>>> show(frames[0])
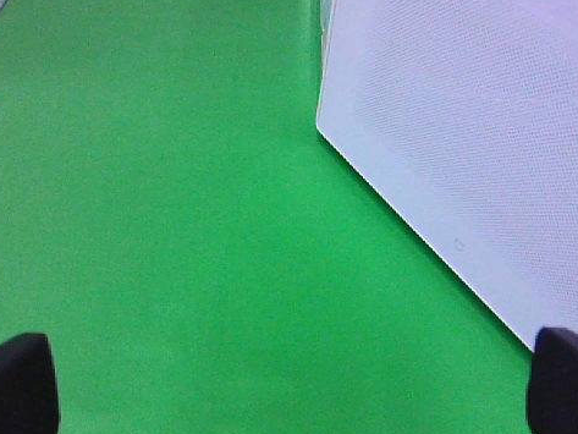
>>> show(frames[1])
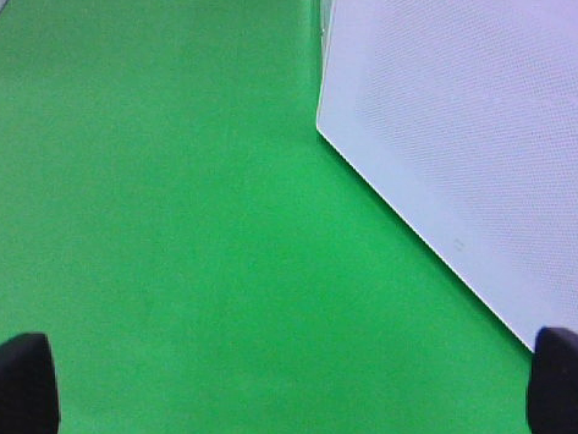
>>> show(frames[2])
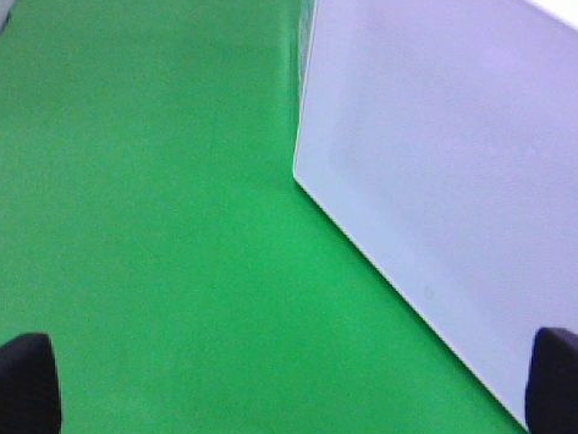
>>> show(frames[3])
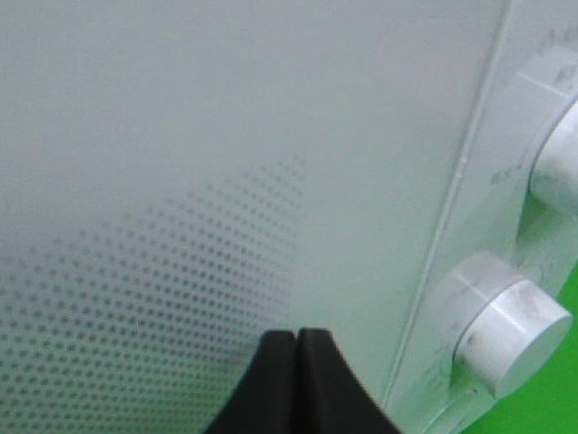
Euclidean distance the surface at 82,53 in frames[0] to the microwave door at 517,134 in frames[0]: 17.3in.
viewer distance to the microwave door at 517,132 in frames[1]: 13.5in.
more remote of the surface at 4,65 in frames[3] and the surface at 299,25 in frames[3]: The surface at 299,25 in frames[3].
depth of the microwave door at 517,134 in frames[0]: 13.5in.
